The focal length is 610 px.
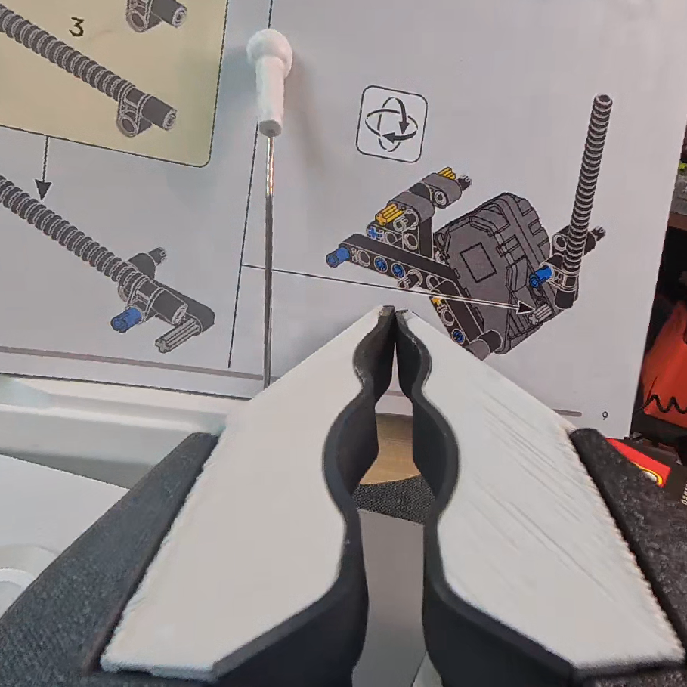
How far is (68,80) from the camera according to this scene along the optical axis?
0.457 ft

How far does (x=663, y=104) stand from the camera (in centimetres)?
16.1

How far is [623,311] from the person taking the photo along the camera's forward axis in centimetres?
16.4

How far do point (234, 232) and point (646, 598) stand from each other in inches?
4.52

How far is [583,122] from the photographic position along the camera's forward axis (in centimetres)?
15.9

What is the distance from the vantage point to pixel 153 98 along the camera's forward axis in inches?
5.64

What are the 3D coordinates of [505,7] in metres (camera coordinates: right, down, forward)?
(0.041, -0.083, 0.153)

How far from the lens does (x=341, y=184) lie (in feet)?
0.497

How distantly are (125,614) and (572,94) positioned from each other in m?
0.155

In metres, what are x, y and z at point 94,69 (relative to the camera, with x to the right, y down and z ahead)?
(-0.052, -0.058, 0.141)

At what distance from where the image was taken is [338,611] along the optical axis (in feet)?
0.225

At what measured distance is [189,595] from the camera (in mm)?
71

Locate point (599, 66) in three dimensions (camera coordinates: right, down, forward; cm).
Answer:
(6.8, -7.2, 15.8)

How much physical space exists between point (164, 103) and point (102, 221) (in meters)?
0.030

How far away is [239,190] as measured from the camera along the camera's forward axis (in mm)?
147
